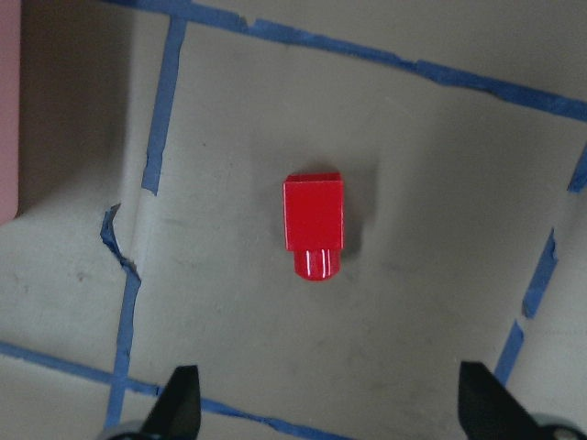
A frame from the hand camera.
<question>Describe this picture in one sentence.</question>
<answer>A small red toy block lies on a pale, worn surface marked with strips of blue tape, with dark gripper fingers at the bottom corners and part of a pink object at the left edge.</answer>
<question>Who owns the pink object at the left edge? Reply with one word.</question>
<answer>Unknown</answer>
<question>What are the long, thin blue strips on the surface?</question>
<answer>They look like strips of blue tape.</answer>
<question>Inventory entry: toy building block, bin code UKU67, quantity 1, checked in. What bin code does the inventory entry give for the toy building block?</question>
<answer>The bin code is UKU67.</answer>
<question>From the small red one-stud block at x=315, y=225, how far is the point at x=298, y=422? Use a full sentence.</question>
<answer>The 3D distance between the small red one-stud block at x=315, y=225 and the point at x=298, y=422 comes to 15 centimeters.</answer>
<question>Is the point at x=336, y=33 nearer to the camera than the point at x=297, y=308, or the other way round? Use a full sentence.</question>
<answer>Of the two, the point at x=297, y=308 and the point at x=336, y=33, the one nearest the camera is the point at x=336, y=33.</answer>
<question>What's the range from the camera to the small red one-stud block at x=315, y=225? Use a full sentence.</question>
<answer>The small red one-stud block at x=315, y=225 appears at a camera distance of 22 centimeters.</answer>
